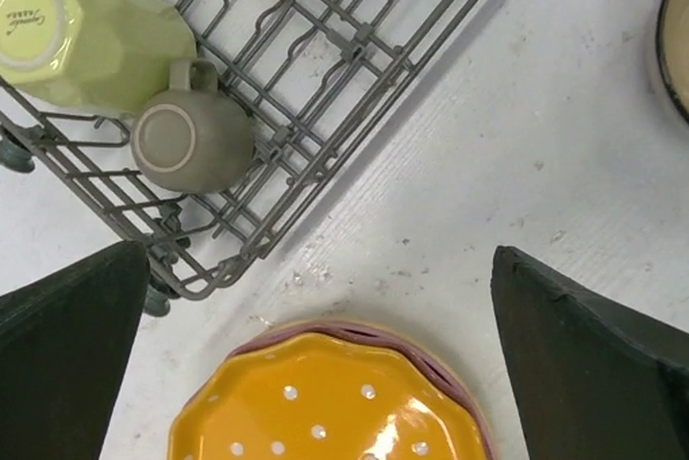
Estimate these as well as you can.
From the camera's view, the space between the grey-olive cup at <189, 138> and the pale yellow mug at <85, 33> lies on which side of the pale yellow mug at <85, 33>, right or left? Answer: right
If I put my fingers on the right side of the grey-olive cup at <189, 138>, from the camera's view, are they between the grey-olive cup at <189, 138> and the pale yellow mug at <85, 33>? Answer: no
